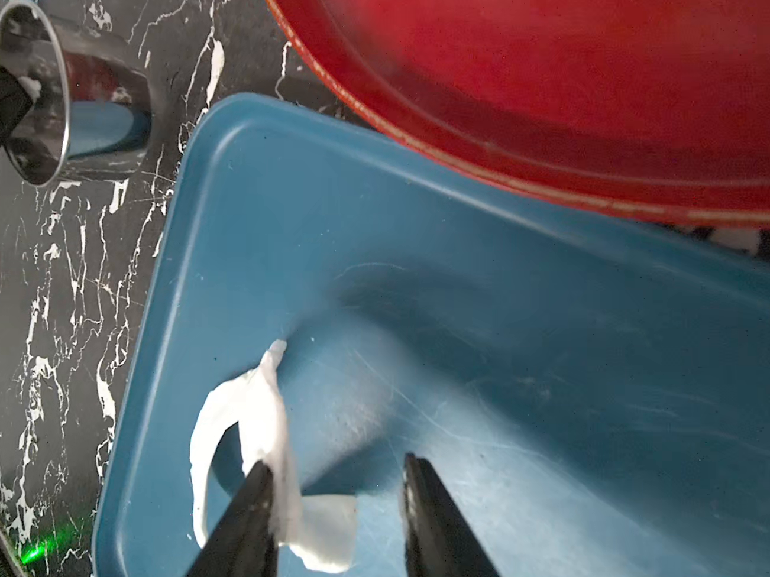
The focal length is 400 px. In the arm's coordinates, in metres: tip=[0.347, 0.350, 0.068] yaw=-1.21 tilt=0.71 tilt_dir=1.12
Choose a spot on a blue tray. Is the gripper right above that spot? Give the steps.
Blue tray: pixel (661, 408)
Going straight down, the gripper lands at: (416, 414)
Gap right in the image ≈ 0.067 m
Gap up in the image ≈ 0.014 m
Image right, in the arm's axes = (cos(yaw), sin(yaw)) = (cos(-1.21), sin(-1.21)) = (0.353, -0.936)
Image up, in the arm's axes = (-sin(yaw), cos(yaw)) = (0.936, 0.353)
Move = gap right · image right + gap up · image up = 0.067 · (0.353, -0.936) + 0.014 · (0.936, 0.353) = (0.037, -0.058) m
Target = tip + move = (0.347, 0.350) + (0.037, -0.058) = (0.384, 0.292) m
Distance to move = √(0.037² + (-0.058)²) = 0.069 m
Lined up (within 0.02 m)? 0.069 ≥ 0.02, so no
